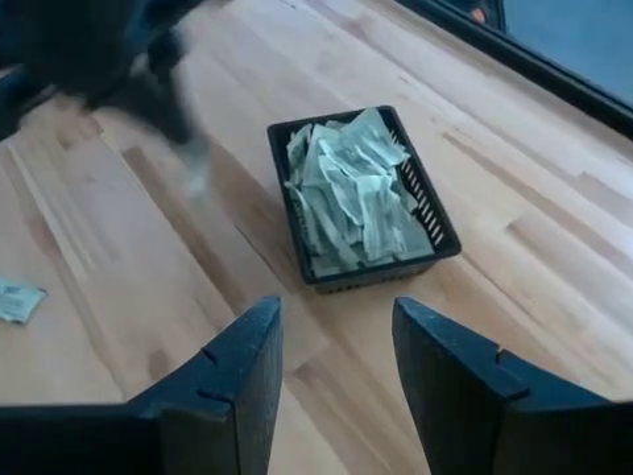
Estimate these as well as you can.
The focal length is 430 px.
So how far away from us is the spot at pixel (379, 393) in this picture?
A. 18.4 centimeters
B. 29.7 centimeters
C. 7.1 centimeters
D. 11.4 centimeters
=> B. 29.7 centimeters
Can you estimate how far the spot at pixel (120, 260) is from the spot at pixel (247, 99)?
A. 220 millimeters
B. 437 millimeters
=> A. 220 millimeters
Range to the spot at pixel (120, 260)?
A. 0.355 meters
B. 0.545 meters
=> A. 0.355 meters
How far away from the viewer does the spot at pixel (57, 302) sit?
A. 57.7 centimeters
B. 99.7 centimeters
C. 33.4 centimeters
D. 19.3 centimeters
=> C. 33.4 centimeters
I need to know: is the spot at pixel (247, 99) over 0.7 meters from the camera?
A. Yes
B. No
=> B. No
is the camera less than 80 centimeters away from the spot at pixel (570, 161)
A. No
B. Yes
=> B. Yes
